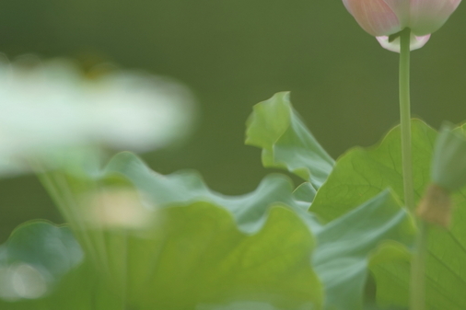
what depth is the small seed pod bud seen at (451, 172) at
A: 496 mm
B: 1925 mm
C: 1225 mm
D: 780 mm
D
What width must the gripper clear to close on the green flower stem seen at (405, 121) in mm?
9 mm
